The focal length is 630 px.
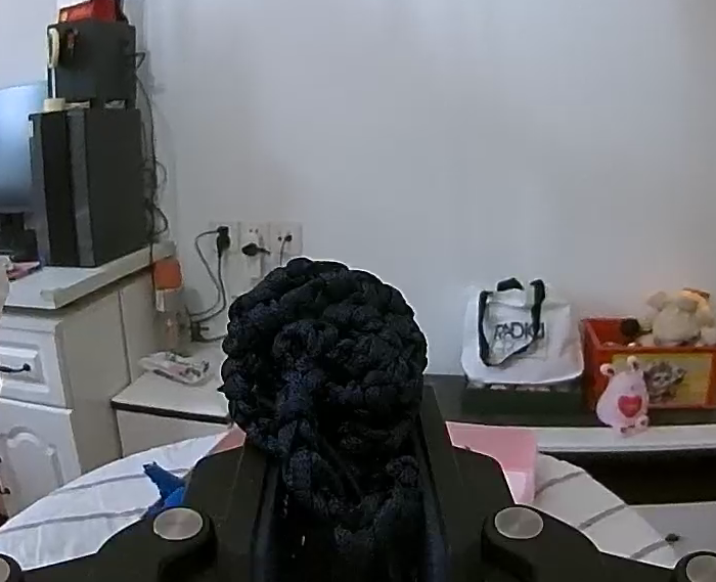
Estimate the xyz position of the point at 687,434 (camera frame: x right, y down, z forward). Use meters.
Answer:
(0.747, 0.335, 1.273)

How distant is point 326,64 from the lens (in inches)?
60.31

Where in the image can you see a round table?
(582, 512)

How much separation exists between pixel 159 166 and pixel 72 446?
0.806 m

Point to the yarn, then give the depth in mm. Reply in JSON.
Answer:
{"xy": [326, 385], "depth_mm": 100}

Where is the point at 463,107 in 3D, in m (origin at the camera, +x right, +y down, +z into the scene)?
(0.264, -0.450, 1.504)

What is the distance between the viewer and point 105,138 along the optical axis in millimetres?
1423

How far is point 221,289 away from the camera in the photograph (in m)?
1.719

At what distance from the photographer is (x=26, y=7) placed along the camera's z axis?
64.81 inches

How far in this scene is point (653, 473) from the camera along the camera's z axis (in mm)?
1297

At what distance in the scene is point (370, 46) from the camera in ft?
4.928

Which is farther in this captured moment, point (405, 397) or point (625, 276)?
point (625, 276)

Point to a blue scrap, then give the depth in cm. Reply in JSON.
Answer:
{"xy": [165, 484], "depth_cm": 48.8}

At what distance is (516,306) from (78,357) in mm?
1012

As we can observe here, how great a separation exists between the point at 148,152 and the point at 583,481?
1.461m

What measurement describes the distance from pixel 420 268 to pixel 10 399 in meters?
1.063

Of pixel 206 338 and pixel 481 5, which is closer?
pixel 481 5

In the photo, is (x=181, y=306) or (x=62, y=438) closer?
(x=62, y=438)

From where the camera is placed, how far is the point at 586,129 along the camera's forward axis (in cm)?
146.3

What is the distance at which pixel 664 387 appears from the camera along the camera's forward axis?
1.376 meters
